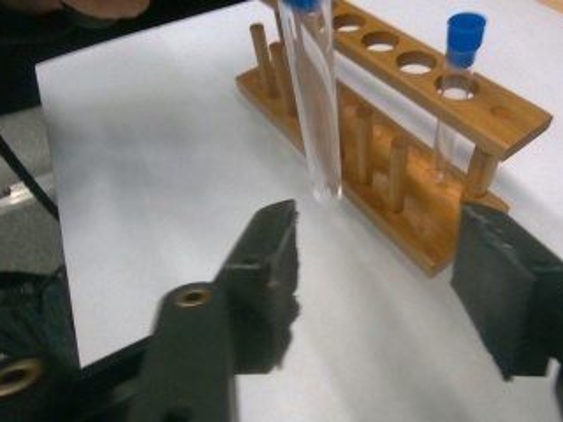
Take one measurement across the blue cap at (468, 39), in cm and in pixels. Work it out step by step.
True size ≈ 1.4 cm
Endpoints: (447, 37), (480, 41)
Size in pixels = √((480 - 447)² + (41 - 37)²) = 33 px
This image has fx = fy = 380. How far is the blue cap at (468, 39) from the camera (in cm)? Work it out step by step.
Depth = focal length × true size / size in pixels = 380 × 1.4 / 33 = 16.1 cm
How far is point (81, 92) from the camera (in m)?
0.36
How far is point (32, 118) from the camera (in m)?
1.33
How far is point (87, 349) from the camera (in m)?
0.21
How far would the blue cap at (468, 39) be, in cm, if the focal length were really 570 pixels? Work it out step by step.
Depth = focal length × true size / size in pixels = 570 × 1.4 / 33 = 24.2 cm
